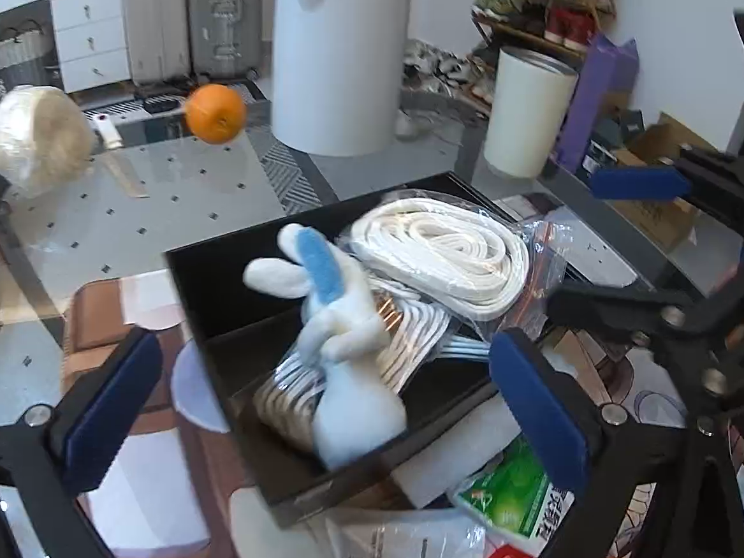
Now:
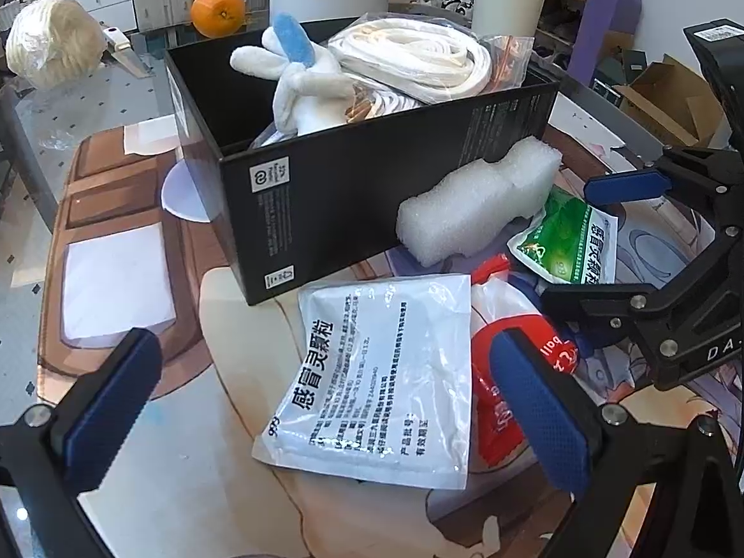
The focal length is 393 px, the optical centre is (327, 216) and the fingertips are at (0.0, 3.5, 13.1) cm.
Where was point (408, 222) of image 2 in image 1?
[435, 461]
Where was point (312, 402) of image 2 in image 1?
out of view
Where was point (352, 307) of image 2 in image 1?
[378, 541]
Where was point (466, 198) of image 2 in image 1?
[494, 439]
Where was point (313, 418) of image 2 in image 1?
out of view
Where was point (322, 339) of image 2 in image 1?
out of view
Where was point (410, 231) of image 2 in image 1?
[435, 468]
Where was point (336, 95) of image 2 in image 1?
[370, 349]
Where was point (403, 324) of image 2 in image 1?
out of view
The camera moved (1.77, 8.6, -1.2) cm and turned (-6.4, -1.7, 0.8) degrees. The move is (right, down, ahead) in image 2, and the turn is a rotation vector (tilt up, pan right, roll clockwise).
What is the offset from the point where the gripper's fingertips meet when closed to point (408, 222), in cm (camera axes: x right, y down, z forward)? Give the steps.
In image 1: (435, 461)
Lens distortion: too large to triangulate
Depth by eye: about 16.0 cm
Right of the camera = (x - centre x) * depth / focal length = (408 - 327) * 16.0 / 393 = 3.3 cm
Down from the camera = (y - centre y) * depth / focal length = (222 - 216) * 16.0 / 393 = 0.2 cm
From the fingertips = (right, down, depth) - fingertips = (3.3, 0.2, 16.0) - (0.0, 3.5, 13.1) = (3.3, -3.3, 2.9) cm
Would closing now pinch that exact spot? no
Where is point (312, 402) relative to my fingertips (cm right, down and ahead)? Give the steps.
In image 1: out of view, so can't triangulate
Depth by eye: about 11.7 cm
Right of the camera: about -0.5 cm
Down from the camera: about 6.0 cm
From the fingertips = (right, down, depth) - fingertips = (-0.5, 6.0, 11.7) - (0.0, 3.5, 13.1) = (-0.5, 2.5, -1.4) cm
Would closing now pinch that exact spot? no
